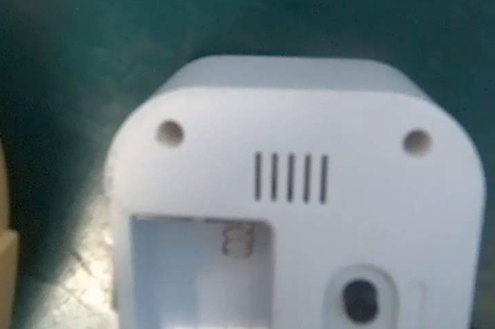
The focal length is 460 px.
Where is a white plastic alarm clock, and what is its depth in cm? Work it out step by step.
Pixel: (297, 183)
Opposite edges: (117, 297), (473, 297)
Size in the image = 473 - 117 = 356 px
Real size ≈ 5.4 cm
Distance = focal length * real size / size in the image = 460 * 5.4 / 356 = 7.0 cm
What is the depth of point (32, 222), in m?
0.10
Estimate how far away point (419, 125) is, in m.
0.06
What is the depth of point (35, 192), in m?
0.10
